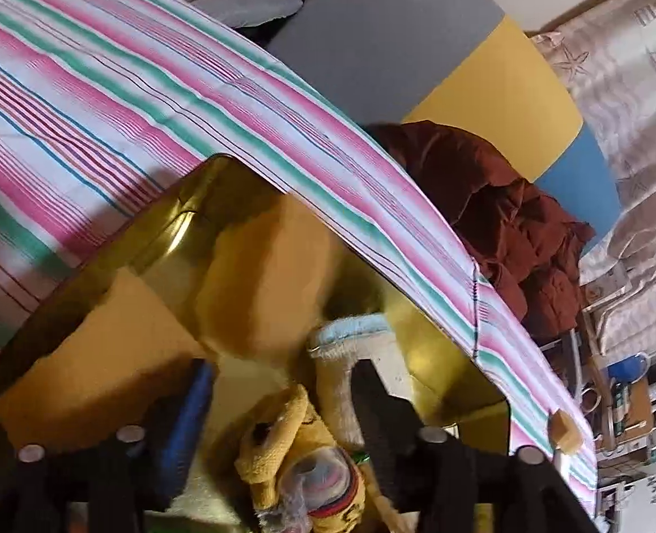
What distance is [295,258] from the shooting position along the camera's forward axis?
0.517 feet

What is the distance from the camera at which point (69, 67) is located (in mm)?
174

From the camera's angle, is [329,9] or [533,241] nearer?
[329,9]

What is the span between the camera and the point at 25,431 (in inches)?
2.44

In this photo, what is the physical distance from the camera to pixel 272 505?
0.351 ft

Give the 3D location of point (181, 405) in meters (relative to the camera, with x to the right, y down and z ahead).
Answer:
(-0.038, 0.037, 0.081)

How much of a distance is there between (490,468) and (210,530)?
121 mm

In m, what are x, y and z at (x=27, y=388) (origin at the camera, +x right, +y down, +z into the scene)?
(-0.082, 0.034, 0.065)

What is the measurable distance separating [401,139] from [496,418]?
45.7 cm

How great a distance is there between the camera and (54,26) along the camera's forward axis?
6.94 inches

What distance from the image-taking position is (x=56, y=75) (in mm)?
164

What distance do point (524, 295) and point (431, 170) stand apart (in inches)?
22.55

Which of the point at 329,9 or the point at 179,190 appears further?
the point at 329,9

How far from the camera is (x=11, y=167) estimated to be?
0.12 metres

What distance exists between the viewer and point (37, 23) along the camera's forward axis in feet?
0.54

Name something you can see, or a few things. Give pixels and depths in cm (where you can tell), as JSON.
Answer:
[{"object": "yellow sponge", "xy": [272, 269], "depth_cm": 14.8}, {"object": "white towel roll", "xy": [345, 360]}, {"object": "yellow knitted toy", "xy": [306, 479], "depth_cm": 11.0}, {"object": "gold tin", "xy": [153, 218], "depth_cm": 12.9}]

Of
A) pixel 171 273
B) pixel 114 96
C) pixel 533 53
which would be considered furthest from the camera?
pixel 533 53

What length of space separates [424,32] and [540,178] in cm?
48.8
